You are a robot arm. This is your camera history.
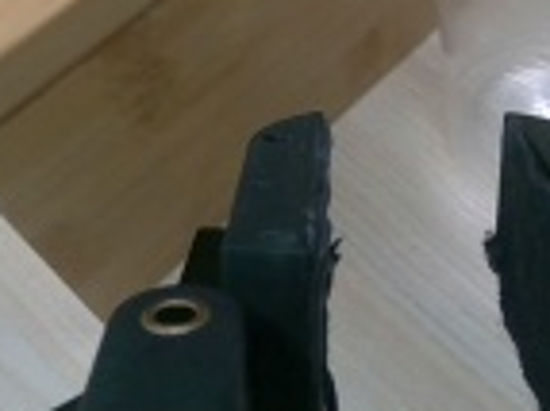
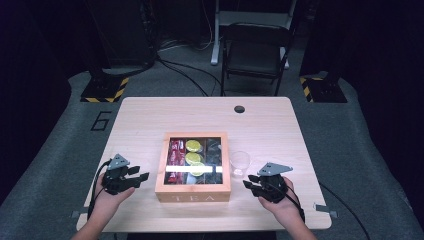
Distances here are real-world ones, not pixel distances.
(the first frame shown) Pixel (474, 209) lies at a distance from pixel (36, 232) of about 9.8cm.
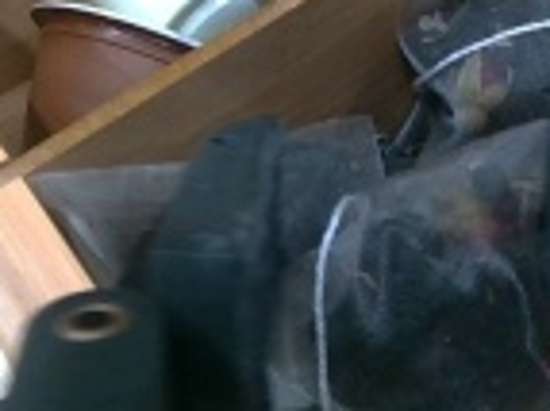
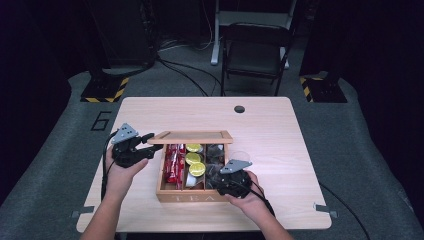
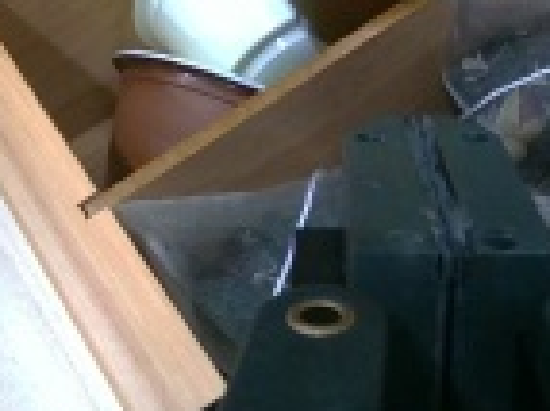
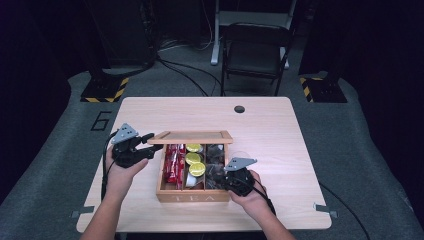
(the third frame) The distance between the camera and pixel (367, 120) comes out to 14.2cm.
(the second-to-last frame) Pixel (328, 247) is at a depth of 9.2cm.
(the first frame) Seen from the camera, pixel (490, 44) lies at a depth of 14.4cm.
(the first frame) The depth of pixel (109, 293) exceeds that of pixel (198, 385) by 11.5cm.
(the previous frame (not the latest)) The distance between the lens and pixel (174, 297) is 12.3cm.
